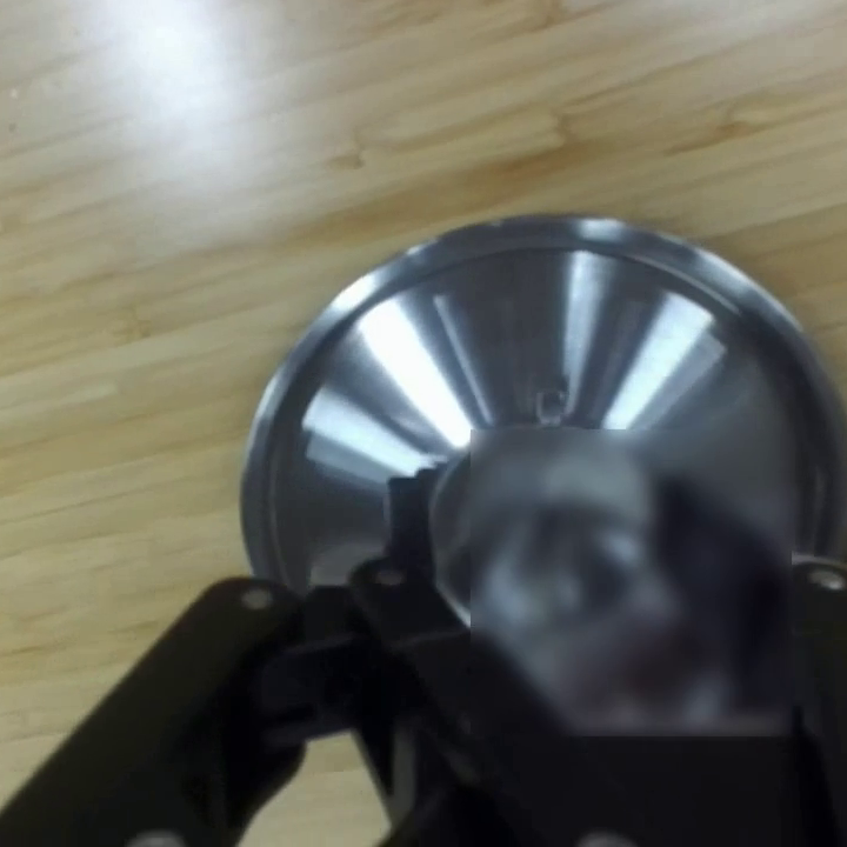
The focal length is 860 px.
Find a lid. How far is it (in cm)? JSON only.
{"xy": [524, 354], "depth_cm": 16.4}
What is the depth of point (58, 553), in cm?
20.1
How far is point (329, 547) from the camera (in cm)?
17.8
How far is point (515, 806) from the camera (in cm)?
7.4
